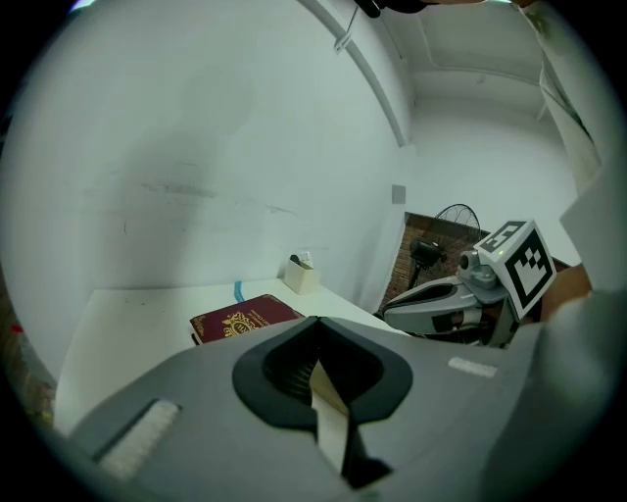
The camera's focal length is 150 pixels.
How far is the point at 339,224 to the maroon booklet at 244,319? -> approx. 70.9 cm
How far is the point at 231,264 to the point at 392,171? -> approx. 160.3 cm
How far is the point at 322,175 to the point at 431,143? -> approx. 167.6 cm
